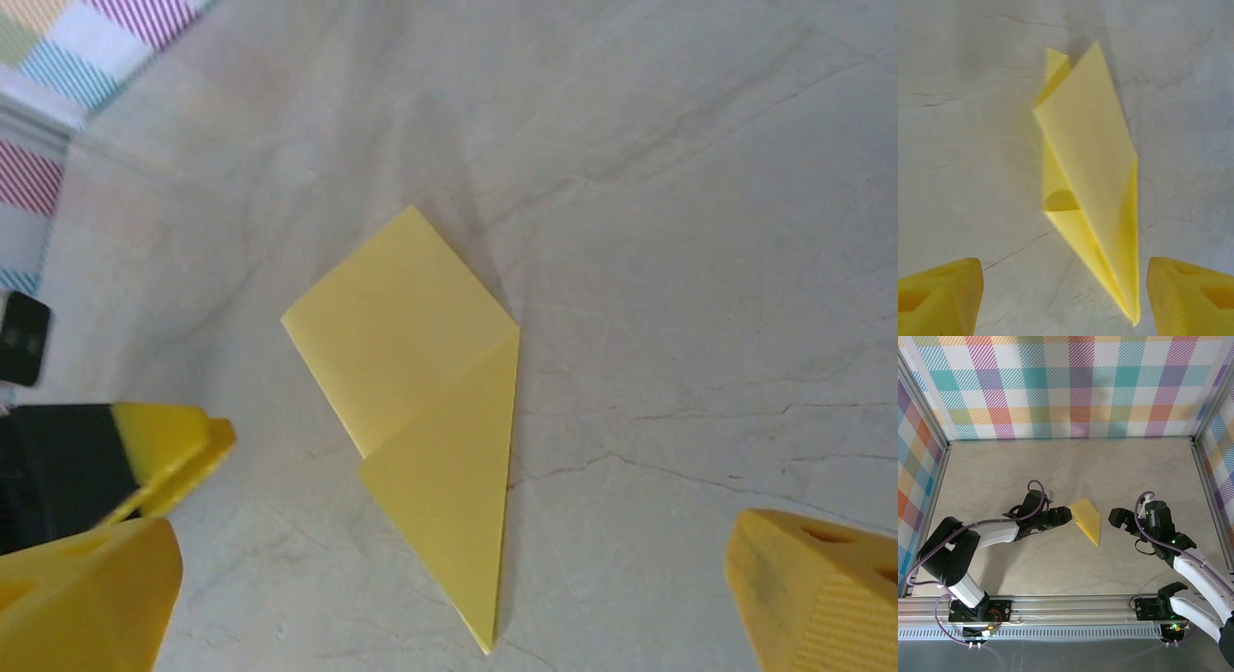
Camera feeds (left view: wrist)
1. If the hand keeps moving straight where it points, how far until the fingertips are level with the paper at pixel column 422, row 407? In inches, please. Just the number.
5.7
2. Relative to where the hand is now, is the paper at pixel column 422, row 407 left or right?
left
